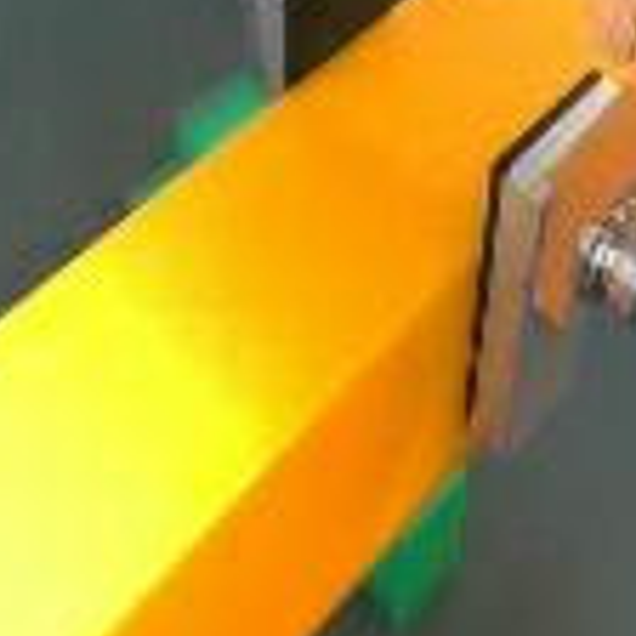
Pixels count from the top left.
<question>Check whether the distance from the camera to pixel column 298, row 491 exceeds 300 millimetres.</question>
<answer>No.</answer>
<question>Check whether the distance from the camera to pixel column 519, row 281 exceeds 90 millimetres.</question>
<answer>Yes.</answer>
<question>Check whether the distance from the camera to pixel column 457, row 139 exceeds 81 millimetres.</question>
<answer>Yes.</answer>
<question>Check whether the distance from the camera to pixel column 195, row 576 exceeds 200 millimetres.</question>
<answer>No.</answer>
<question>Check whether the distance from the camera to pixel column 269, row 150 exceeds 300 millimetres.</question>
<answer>No.</answer>
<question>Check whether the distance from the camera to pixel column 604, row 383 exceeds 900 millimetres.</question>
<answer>No.</answer>
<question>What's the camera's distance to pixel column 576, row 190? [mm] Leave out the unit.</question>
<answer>116</answer>
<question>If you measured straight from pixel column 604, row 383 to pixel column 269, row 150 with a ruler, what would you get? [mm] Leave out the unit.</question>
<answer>266</answer>
